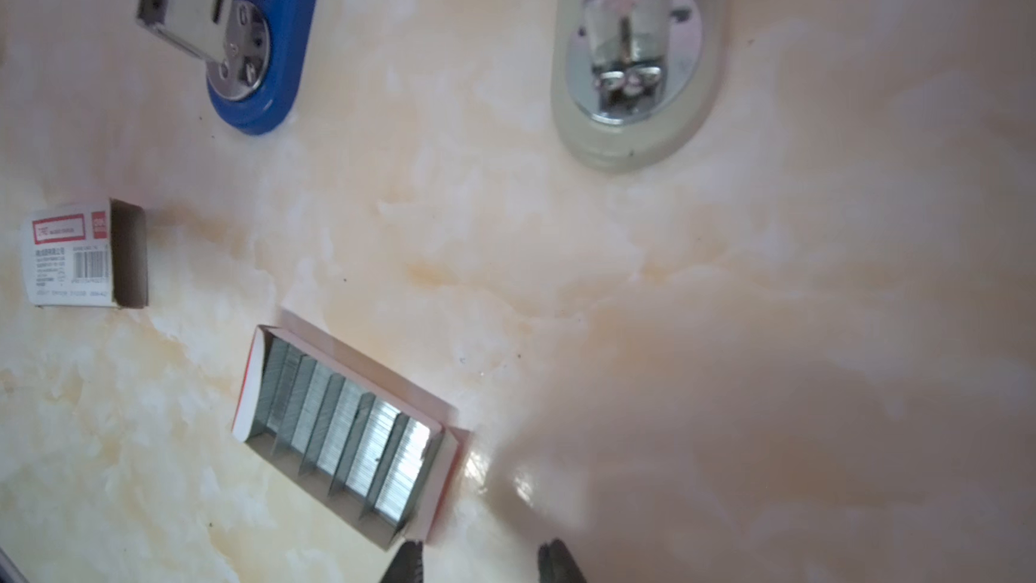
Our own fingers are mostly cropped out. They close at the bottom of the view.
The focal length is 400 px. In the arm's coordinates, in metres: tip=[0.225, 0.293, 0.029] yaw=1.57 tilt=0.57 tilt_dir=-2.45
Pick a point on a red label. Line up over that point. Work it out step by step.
Red label: at (58, 227)
Spot straight below the gripper: (505, 518)
Error right in the picture ~ -0.196 m
Error up in the picture ~ 0.091 m
Picture right, in the arm's axes = (cos(yaw), sin(yaw)) = (cos(1.57), sin(1.57)) = (0.001, 1.000)
Picture up, in the arm's axes = (-sin(yaw), cos(yaw)) = (-1.000, 0.001)
Move = error right * picture right + error up * picture up = -0.196 * (0.001, 1.000) + 0.091 * (-1.000, 0.001) = (-0.091, -0.196) m
Goal = tip + move = (0.225, 0.293) + (-0.091, -0.196) = (0.134, 0.097) m
Distance to move = sqrt((-0.091)**2 + (-0.196)**2) = 0.216 m
Lined up to begin with (within 0.02 m)? 0.216 >= 0.02, so no
